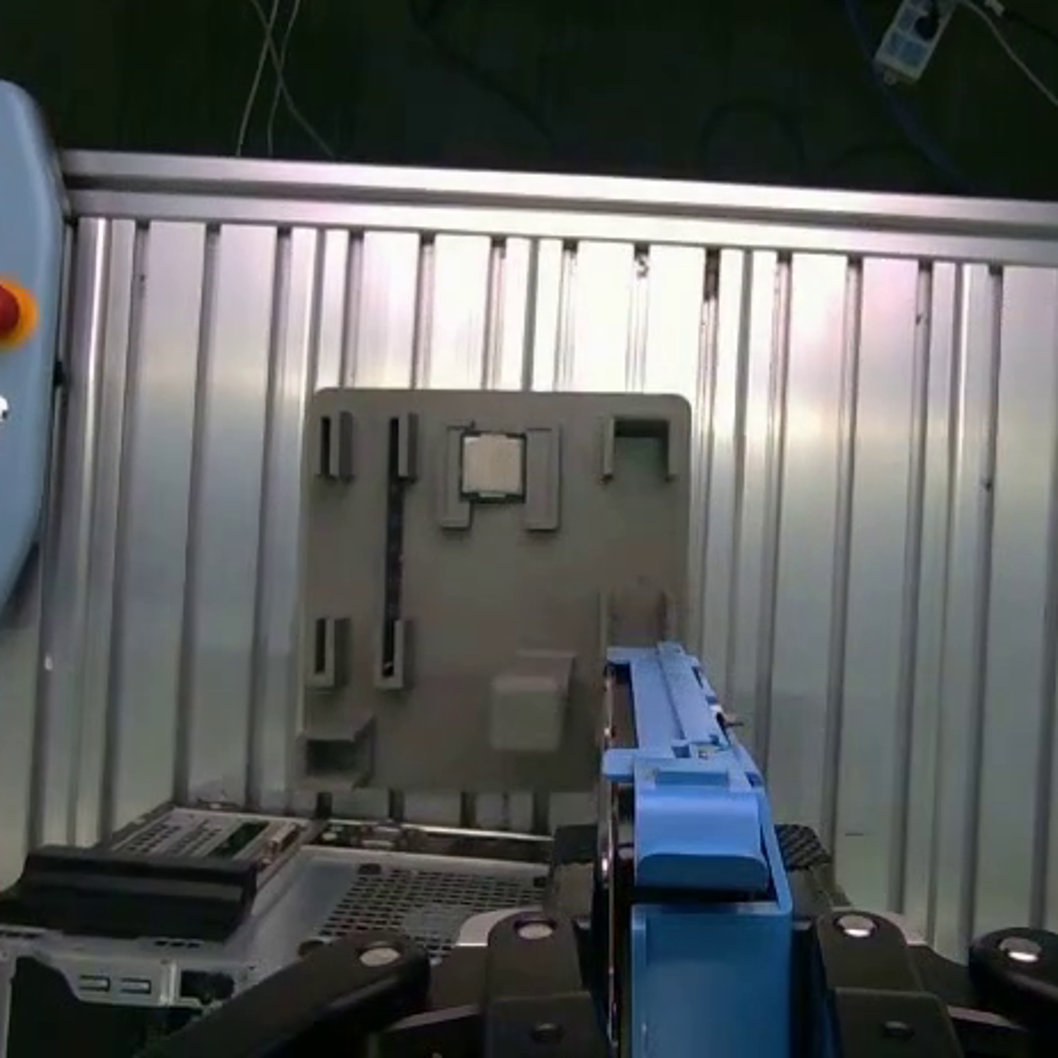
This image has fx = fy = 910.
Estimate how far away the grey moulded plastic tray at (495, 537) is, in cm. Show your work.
Physical size ≈ 21.5 cm
Edge pixels: (491, 789), (498, 393)
Size in the image = √((498 − 491)² + (789 − 393)²) = 396 px
Depth = focal length × physical size / size in the image = 910 × 21.5 / 396 = 49.4 cm
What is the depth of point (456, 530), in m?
0.494
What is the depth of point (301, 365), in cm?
50.6
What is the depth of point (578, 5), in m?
1.345
